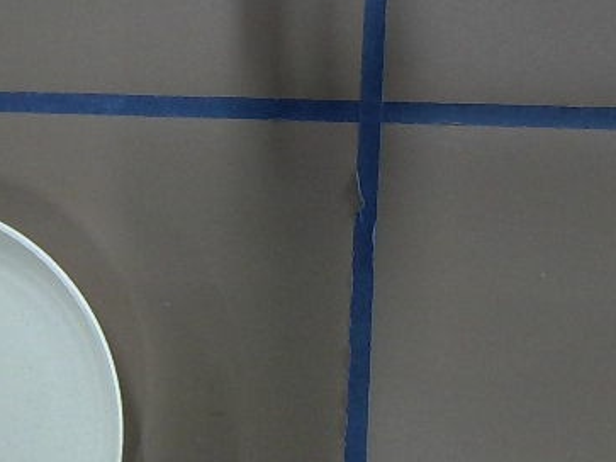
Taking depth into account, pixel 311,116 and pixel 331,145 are 16 millimeters apart.
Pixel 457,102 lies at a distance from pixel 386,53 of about 39 millimeters.
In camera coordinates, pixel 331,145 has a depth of 354 millimeters.
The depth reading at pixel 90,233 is 375 millimeters.
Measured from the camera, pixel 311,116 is 355 millimeters away.
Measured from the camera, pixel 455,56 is 344 millimeters away.
